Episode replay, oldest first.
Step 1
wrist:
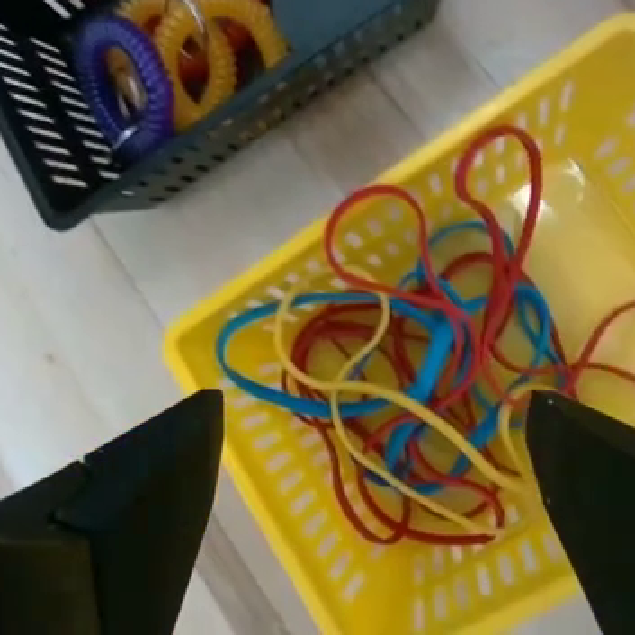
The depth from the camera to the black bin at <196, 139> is 17.2cm.
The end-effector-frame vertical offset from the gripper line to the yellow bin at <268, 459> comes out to 4.5cm down.
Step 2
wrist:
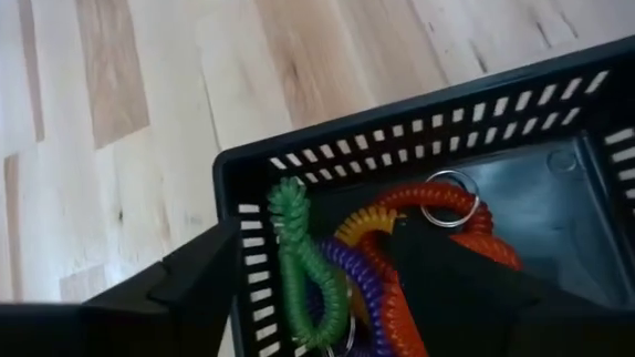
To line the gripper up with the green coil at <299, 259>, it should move 0.4cm left and 2.9cm down.
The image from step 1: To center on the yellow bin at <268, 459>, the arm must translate left.
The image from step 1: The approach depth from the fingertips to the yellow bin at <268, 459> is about 5.0cm.
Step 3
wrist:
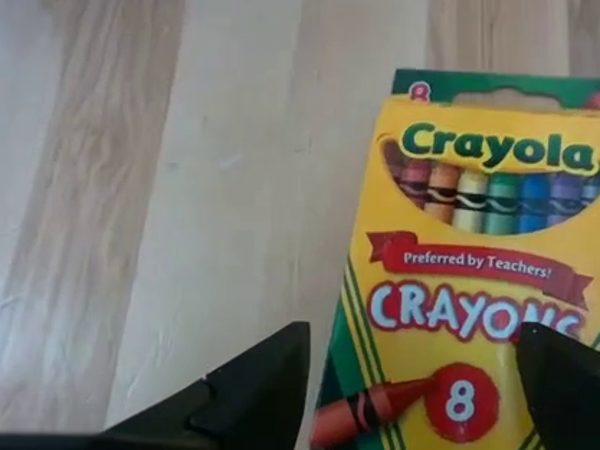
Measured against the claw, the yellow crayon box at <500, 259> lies right.
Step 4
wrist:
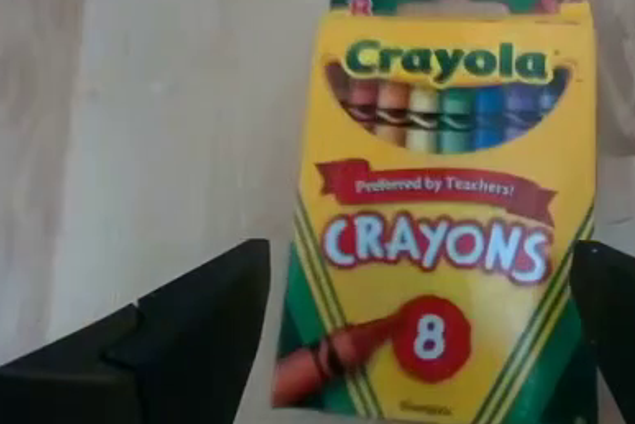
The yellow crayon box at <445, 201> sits 1.8cm from the gripper's fingertips.
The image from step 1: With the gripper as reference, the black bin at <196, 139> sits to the left.
